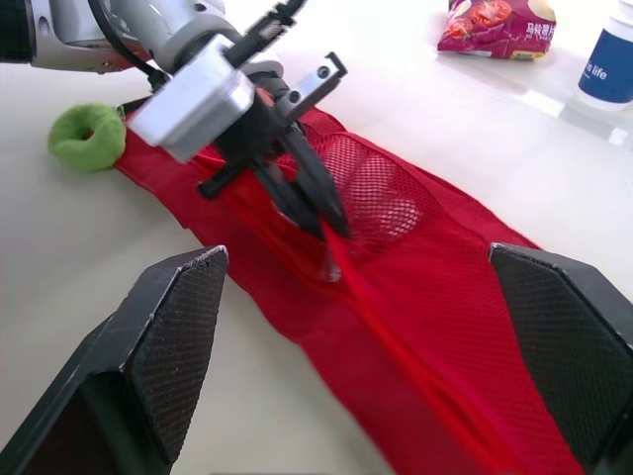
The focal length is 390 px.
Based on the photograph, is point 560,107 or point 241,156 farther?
point 560,107

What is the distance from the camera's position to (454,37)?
1.473 ft

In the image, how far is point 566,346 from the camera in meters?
0.071

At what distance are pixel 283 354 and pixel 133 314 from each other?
167mm

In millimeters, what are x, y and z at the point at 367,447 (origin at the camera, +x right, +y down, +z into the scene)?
(26, 104, 190)

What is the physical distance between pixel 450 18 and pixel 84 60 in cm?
42.1

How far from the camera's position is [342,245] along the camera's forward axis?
0.790 ft

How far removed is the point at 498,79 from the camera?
0.431 meters

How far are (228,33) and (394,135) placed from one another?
0.189m

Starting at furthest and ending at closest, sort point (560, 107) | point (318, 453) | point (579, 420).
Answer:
point (560, 107) > point (318, 453) > point (579, 420)

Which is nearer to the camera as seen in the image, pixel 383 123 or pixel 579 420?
pixel 579 420

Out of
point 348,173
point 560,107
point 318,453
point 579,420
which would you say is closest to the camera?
point 579,420

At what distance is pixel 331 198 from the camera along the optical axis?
0.231 meters

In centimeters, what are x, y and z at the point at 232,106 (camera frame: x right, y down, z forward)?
(-3.5, -5.5, 16.2)

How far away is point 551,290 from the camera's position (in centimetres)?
7.5

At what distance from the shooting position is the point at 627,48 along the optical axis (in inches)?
14.12

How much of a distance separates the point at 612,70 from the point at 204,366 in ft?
1.537

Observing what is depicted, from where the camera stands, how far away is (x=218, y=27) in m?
0.216

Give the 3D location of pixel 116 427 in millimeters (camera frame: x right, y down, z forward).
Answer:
(-31, 29, 59)

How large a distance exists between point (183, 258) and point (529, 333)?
3.07 inches

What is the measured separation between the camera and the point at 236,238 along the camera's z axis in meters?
0.262

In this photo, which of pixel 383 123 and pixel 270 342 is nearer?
pixel 270 342

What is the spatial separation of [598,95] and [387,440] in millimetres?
409
